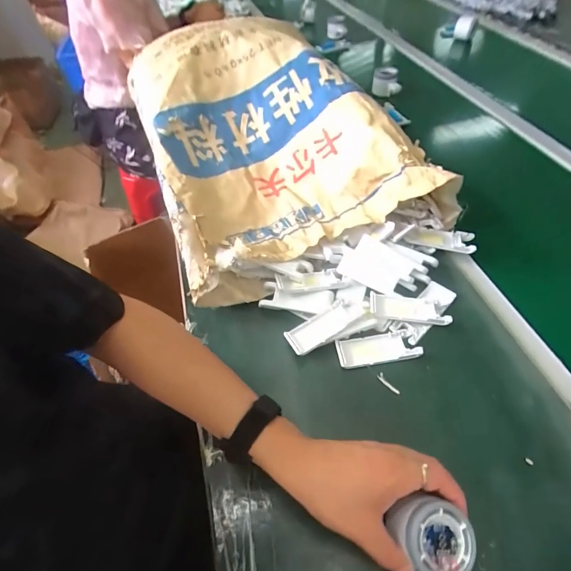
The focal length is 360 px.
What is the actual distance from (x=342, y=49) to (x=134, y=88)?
2.993ft

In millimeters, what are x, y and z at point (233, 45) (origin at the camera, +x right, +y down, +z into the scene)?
(-108, -493, 732)

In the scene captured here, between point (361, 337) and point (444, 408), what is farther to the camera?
point (361, 337)

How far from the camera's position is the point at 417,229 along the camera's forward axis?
0.549m

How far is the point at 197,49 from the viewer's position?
0.738 metres

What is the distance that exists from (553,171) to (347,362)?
0.576 meters

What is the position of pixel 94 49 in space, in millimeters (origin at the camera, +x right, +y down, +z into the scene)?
(-573, -706, 1065)

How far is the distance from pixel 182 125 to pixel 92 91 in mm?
792

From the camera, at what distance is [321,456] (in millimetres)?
297

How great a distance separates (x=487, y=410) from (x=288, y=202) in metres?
0.422

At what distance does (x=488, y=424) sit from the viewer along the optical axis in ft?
1.320

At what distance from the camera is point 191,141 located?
0.651m

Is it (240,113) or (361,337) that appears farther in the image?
(240,113)

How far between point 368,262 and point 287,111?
0.340 metres

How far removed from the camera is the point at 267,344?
1.589 feet

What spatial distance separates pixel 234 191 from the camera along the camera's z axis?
0.625m

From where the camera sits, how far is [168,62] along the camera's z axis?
71.0 cm

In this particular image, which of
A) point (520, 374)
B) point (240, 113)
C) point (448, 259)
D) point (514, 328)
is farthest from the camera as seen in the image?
point (240, 113)

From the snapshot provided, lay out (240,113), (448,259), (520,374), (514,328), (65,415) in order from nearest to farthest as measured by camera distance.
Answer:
(65,415), (520,374), (514,328), (448,259), (240,113)

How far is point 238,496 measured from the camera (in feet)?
1.204

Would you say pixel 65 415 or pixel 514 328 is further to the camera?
pixel 514 328

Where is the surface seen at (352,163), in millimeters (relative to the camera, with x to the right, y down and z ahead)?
(107, -194, 565)

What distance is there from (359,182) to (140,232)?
0.744 meters
